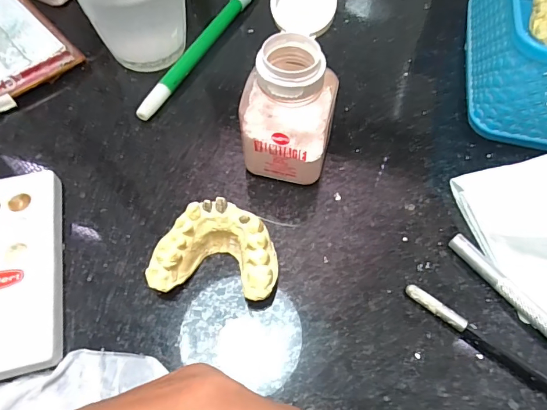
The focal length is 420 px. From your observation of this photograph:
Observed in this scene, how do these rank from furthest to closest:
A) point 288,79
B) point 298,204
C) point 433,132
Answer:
point 433,132
point 298,204
point 288,79

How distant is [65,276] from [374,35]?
235 millimetres

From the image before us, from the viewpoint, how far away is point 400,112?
0.808ft

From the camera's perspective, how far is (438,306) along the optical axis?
0.18 meters

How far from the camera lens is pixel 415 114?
0.25 meters

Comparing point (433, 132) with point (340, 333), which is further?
point (433, 132)

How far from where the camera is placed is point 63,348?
18.1cm

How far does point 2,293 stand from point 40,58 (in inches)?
5.49

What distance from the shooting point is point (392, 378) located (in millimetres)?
174

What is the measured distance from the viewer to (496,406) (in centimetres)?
16.9

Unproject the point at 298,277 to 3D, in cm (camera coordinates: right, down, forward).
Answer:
(1.2, 3.4, 19.7)

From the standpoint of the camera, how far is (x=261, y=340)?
183 mm

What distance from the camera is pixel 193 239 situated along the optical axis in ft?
0.62

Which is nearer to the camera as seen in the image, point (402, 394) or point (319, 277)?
point (402, 394)

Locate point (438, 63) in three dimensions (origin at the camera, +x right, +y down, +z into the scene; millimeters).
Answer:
(106, -91, 266)

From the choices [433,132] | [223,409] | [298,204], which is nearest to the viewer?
[223,409]

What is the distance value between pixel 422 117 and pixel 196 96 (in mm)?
134

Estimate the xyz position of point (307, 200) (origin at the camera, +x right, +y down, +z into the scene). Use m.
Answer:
(0.018, -0.003, 0.218)

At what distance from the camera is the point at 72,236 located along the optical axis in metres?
0.21

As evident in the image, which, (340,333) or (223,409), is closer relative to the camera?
(223,409)

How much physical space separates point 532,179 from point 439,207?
4.7 centimetres

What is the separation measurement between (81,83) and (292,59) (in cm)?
14.6

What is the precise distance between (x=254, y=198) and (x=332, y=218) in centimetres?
4.2
